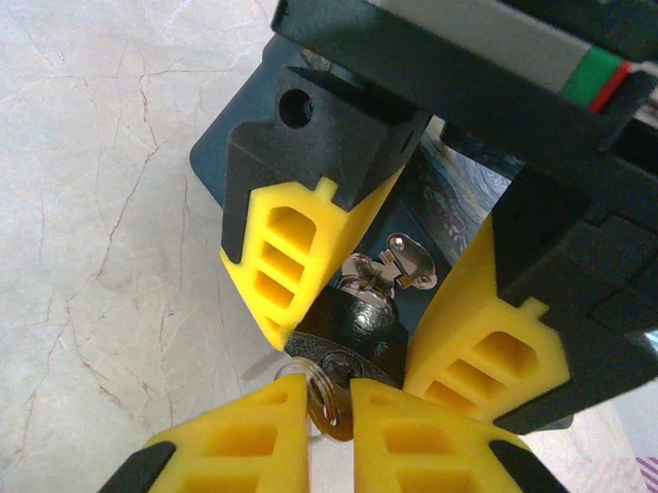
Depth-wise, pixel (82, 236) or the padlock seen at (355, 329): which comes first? The padlock seen at (355, 329)
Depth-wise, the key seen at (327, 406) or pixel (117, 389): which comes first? The key seen at (327, 406)
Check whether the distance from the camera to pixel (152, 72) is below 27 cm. Yes
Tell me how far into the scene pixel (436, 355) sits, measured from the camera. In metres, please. About 0.079 m
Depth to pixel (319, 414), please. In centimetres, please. About 8.9 cm
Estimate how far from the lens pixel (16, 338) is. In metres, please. About 0.108 m
